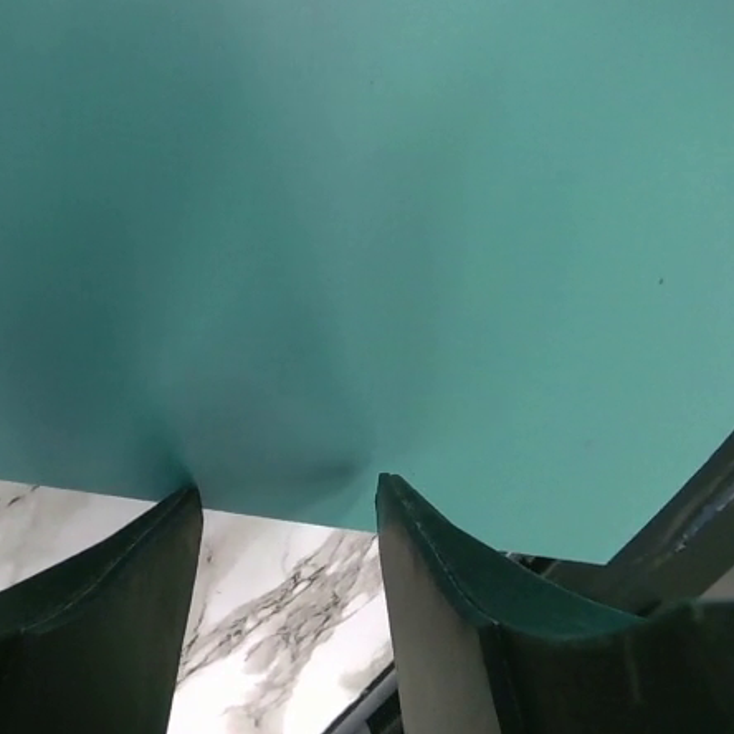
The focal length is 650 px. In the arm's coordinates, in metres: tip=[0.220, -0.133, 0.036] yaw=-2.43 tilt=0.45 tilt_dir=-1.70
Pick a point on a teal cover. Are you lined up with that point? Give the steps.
Teal cover: pixel (273, 252)
Going straight down, the gripper lands at: (263, 450)
Error right in the image ≈ 0.005 m
Error up in the image ≈ 0.051 m
Image right, in the arm's axes = (cos(yaw), sin(yaw)) = (cos(-2.43), sin(-2.43)) = (-0.757, -0.653)
Image up, in the arm's axes = (-sin(yaw), cos(yaw)) = (0.653, -0.757)
Move = error right × image right + error up × image up = 0.005 × (-0.757, -0.653) + 0.051 × (0.653, -0.757) = (0.030, -0.042) m
Target = tip + move = (0.220, -0.133) + (0.030, -0.042) = (0.250, -0.175) m
Length of the move = √(0.030² + (-0.042)²) = 0.052 m
Lined up (within 0.02 m)? 0.052 ≥ 0.02, so no
